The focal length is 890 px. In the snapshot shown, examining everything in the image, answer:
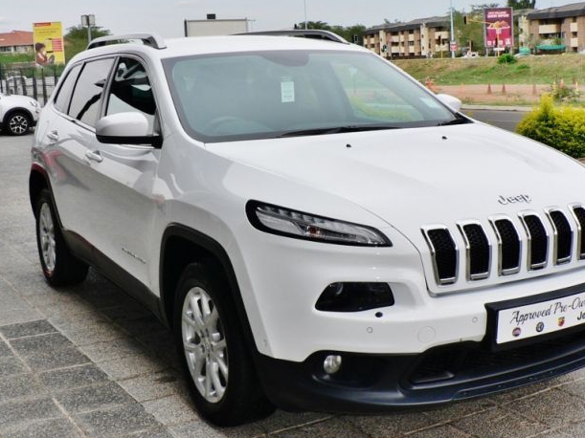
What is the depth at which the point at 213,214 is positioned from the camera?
354cm

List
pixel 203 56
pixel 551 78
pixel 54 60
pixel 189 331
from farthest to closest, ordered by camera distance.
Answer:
pixel 551 78, pixel 54 60, pixel 203 56, pixel 189 331

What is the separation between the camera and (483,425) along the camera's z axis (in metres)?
3.76

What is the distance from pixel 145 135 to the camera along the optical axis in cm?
416

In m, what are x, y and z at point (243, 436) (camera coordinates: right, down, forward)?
(-0.20, 0.91, 3.73)

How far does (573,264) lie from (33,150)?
4.23 metres

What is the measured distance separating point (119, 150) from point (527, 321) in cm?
237

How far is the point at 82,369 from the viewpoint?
15.3 ft

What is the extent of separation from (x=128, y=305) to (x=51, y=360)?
3.69 ft

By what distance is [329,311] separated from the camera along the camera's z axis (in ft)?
10.5

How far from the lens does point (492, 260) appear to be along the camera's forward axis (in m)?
3.25

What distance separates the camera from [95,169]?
4.99 meters

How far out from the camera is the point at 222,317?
3.53 metres

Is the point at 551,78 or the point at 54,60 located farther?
the point at 551,78

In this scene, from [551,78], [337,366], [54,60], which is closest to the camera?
[337,366]

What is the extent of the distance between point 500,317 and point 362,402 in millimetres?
587

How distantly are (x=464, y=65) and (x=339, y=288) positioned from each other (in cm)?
7899

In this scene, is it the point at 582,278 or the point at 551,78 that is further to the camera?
the point at 551,78

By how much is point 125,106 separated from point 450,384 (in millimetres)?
2489

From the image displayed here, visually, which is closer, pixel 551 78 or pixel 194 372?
pixel 194 372

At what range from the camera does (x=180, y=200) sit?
3.84m

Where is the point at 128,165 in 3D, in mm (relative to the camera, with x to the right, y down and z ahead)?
(-829, -269, 4488)

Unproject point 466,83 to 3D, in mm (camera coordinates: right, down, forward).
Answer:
(13600, -10574, 68909)
